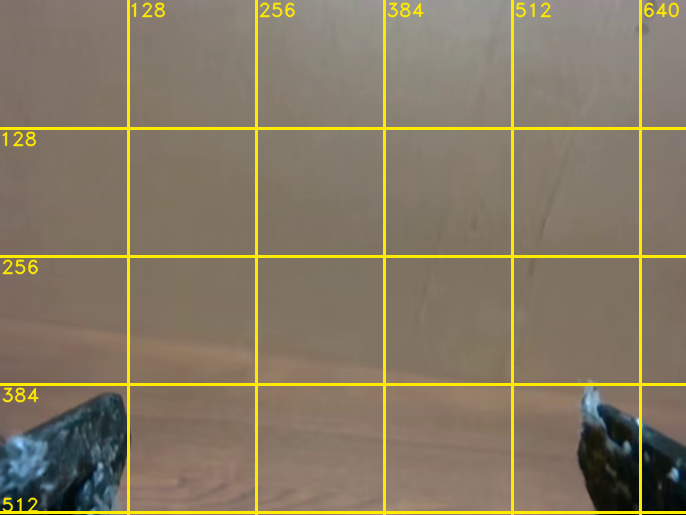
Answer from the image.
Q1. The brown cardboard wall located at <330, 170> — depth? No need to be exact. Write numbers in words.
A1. Sixty-one centimetres

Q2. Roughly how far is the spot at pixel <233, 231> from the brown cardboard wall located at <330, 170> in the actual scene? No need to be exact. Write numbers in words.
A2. Fifteen centimetres

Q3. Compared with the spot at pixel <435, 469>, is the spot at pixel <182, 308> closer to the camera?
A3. No

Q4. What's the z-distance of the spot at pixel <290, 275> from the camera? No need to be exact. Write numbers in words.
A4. Sixty-four centimetres

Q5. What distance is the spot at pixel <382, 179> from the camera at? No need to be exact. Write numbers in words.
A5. Sixty-one centimetres

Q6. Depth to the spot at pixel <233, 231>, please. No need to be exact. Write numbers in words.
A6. Sixty-two centimetres

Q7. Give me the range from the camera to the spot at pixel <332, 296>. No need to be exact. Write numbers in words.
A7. Sixty-five centimetres

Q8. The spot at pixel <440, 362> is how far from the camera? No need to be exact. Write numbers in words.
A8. Sixty-eight centimetres

